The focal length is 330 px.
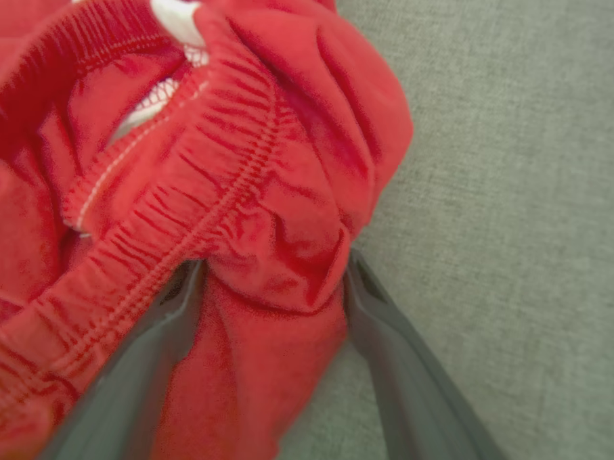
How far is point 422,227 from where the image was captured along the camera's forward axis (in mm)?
86

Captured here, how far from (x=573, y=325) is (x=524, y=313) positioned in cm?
1.1

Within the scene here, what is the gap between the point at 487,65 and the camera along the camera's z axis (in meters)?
0.10

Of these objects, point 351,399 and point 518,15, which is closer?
point 351,399

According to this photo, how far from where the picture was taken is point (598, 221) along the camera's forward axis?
0.09 meters

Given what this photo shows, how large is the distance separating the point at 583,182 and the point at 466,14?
0.06 metres

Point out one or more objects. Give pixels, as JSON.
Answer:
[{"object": "gathered elastic waistband", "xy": [187, 215]}]

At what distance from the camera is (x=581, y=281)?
0.268 feet

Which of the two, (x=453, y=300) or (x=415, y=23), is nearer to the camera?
(x=453, y=300)

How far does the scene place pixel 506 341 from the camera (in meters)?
0.08

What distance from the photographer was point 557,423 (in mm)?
74

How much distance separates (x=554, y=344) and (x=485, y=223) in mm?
32

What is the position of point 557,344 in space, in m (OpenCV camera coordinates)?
(0.058, 0.027, 0.078)

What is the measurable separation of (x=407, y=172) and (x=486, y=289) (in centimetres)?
3.5

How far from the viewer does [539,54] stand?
100 millimetres

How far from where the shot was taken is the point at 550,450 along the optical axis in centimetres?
7.2

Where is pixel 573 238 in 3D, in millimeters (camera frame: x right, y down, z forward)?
(65, 2, 85)
